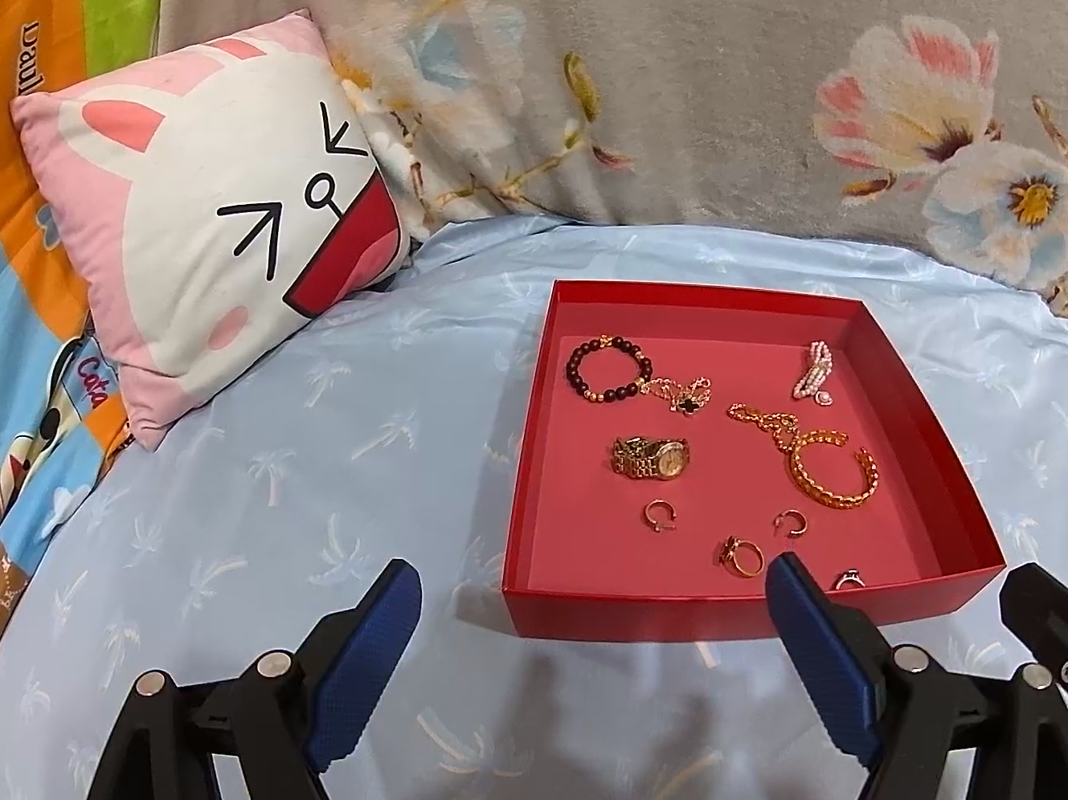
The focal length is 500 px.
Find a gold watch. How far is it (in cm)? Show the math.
Pixel: (636, 457)
Edges: (611, 456), (689, 460)
Size in the image = √((689 − 611)² + (460 − 456)²) = 78 px
Physical size ≈ 4.4 cm
Distance from the camera = focal length × physical size / size in the image = 500 × 4.4 / 78 = 28.2 cm
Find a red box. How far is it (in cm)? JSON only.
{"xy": [587, 573], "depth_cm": 23.5}
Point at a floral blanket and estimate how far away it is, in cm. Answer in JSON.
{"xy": [823, 44], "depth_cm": 29.0}
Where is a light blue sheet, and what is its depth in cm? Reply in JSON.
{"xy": [676, 787], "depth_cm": 15.9}
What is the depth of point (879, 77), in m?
0.29
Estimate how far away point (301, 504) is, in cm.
25.7
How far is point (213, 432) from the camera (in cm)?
29.7
